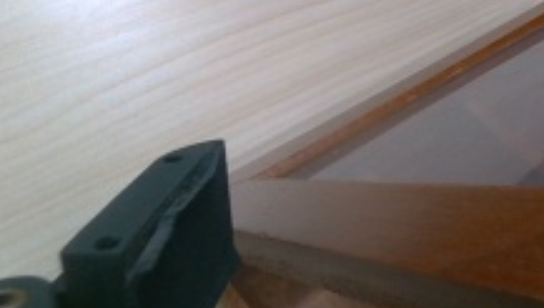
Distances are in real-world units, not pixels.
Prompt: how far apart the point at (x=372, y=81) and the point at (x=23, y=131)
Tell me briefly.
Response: Estimated: 168 millimetres.

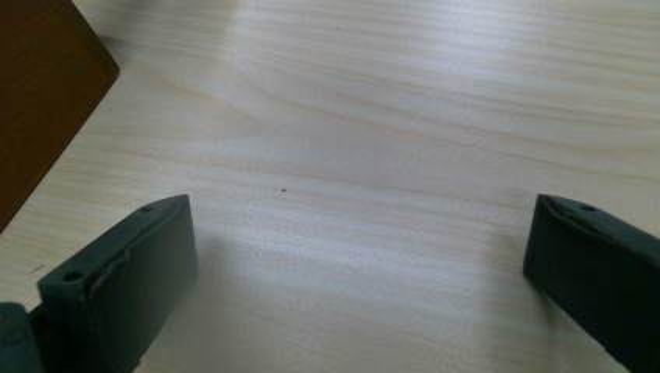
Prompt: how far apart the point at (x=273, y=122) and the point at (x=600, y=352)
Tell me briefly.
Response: Estimated: 114 millimetres.

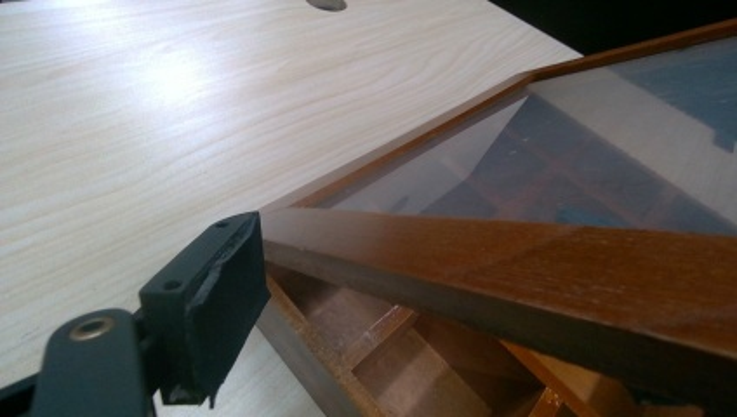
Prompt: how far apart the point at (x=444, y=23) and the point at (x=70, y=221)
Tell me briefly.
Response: Estimated: 444 millimetres.

